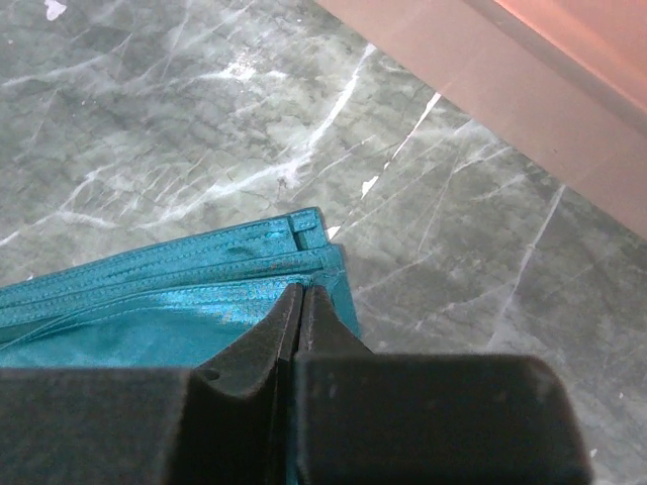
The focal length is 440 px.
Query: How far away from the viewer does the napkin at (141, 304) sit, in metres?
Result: 0.20 m from the camera.
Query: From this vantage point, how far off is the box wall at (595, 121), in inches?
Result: Around 7 in.
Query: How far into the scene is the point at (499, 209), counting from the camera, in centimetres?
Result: Estimated at 20 cm.
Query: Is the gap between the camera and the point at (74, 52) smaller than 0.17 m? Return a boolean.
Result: false
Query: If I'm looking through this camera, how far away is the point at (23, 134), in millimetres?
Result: About 212 mm from the camera.
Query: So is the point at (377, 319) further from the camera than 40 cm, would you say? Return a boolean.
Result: false
